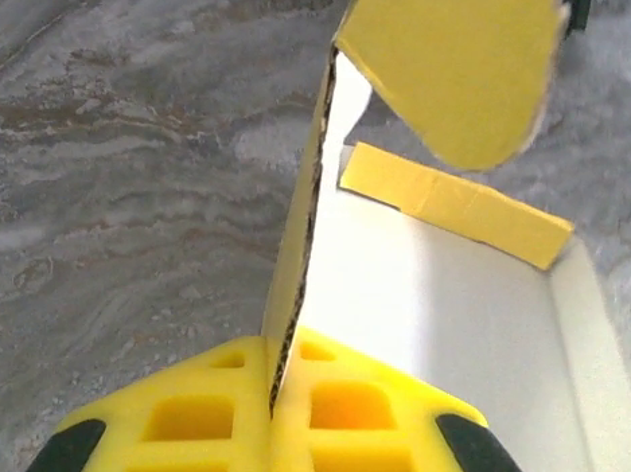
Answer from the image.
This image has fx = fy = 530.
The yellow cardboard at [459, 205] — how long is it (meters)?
Somewhere around 0.127 m.

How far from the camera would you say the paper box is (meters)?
I'd estimate 0.289 m.

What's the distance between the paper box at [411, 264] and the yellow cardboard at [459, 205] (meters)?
The distance is about 0.043 m.

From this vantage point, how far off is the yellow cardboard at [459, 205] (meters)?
It's 0.294 m away.

